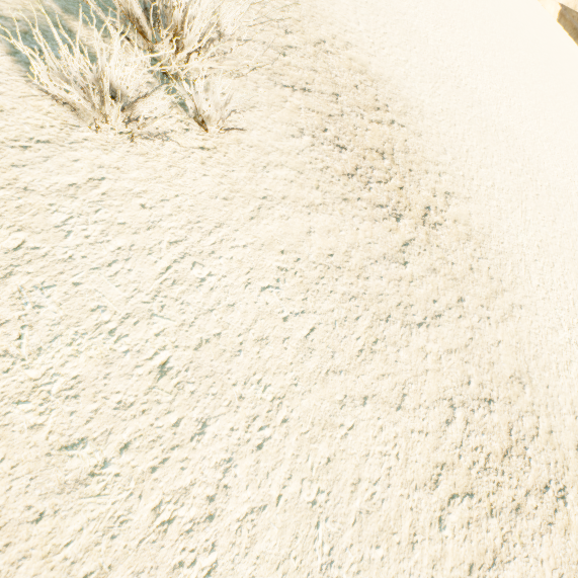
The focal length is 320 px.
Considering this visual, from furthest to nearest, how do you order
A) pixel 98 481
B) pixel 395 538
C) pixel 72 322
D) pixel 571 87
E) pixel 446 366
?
pixel 571 87 > pixel 446 366 > pixel 395 538 > pixel 72 322 > pixel 98 481

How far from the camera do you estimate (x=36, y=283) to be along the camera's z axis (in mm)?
2045

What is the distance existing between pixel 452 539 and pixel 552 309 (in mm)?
4592

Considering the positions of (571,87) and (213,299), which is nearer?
(213,299)

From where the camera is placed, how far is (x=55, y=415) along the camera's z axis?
1.78 metres

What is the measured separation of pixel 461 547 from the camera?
2.57m

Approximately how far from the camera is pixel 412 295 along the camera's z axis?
3804 mm

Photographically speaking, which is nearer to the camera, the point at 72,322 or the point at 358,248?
the point at 72,322

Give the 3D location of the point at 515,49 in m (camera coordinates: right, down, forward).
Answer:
(13.13, -13.85, 19.05)

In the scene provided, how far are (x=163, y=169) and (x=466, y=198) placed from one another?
5.22m

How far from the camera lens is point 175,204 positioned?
2.81 meters

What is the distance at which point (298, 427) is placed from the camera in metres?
2.40

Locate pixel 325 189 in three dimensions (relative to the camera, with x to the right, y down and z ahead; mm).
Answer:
(441, -1190, 3943)

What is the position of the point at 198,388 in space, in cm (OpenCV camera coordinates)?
(-62, 68, 220)

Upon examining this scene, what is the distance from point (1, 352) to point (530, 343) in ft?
19.0

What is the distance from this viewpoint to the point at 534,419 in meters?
3.82

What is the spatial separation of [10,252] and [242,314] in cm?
154

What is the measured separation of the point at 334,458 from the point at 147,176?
276 cm

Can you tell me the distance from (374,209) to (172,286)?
287cm

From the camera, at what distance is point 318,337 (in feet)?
9.43

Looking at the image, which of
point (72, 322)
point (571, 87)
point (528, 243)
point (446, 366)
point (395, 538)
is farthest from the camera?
point (571, 87)

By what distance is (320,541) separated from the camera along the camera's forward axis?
2105mm

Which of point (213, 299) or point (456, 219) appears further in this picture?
point (456, 219)
